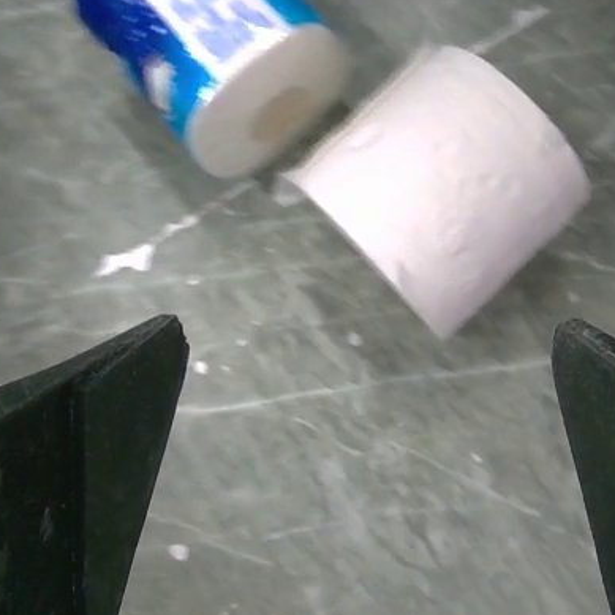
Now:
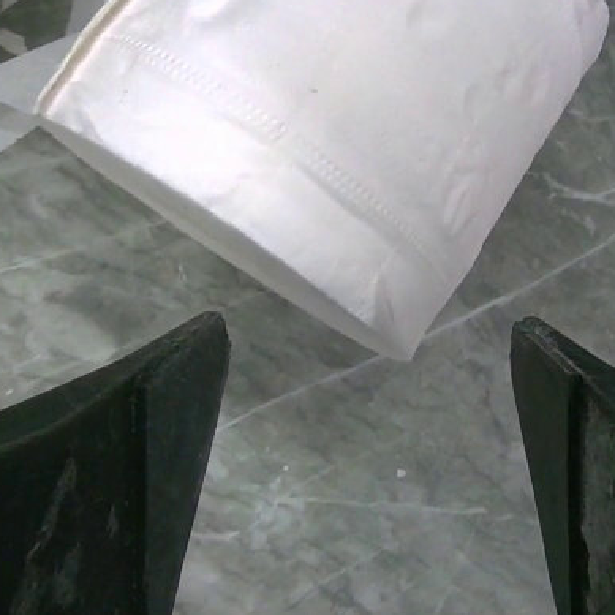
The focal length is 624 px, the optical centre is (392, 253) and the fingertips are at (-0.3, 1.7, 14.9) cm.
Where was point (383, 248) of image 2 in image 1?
[406, 247]
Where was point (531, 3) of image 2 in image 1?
[505, 143]
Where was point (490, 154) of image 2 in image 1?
[479, 217]
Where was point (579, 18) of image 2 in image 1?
[545, 155]
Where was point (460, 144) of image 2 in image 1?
[456, 206]
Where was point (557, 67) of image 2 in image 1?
[529, 180]
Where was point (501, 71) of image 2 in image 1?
[484, 175]
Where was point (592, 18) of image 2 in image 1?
[559, 157]
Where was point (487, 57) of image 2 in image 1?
[474, 166]
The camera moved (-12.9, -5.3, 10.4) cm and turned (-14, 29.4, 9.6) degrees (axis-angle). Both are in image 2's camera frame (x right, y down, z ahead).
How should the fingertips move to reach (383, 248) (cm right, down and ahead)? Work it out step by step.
In image 1: (406, 247)
Lens distortion: small
Without the rotation = (406, 247) rotated by (14, -29.4, -9.6) degrees = (36, 104)
Disparity in x = 36 - 383 = -347 px
Pixels from centre = 36 - 392 = -356 px
Depth = (focal length * move right - pixels from centre * move ahead) / disparity = (624 * (-12.9) - (-356) * 10.4) / (-347) = (-8049.6 - (-3702.4)) / (-347) = -4347.2 / (-347) = 12.5 cm
Right of the camera = (x - centre x) * depth / focal length = (383 - 392) * 12.5 / 624 = -0.2 cm
Down from the camera = (y - centre y) * depth / focal length = (248 - 253) * 12.5 / 624 = -0.1 cm
From the fingertips = (right, down, depth) - fingertips = (-0.2, -0.1, 12.5) - (-0.3, 1.7, 14.9) = (0.1, -1.8, -2.4) cm
Would closing now pinch that exact spot? no
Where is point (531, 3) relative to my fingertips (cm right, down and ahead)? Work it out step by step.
In image 1: (505, 143)
Lens distortion: small
Without the rotation = (505, 143) rotated by (14, -29.4, -9.6) degrees = (133, -29)
Disparity in x = 133 - 531 = -398 px
Pixels from centre = 133 - 392 = -259 px
Depth = (focal length * move right - pixels from centre * move ahead) / disparity = (624 * (-12.9) - (-259) * 10.4) / (-398) = (-8049.6 - (-2693.6)) / (-398) = -5356 / (-398) = 13.5 cm
Right of the camera = (x - centre x) * depth / focal length = (531 - 392) * 13.5 / 624 = 3.0 cm
Down from the camera = (y - centre y) * depth / focal length = (3 - 253) * 13.5 / 624 = -5.4 cm
From the fingertips = (right, down, depth) - fingertips = (3.0, -5.4, 13.5) - (-0.3, 1.7, 14.9) = (3.3, -7.1, -1.4) cm
Would closing now pinch that exact spot? no
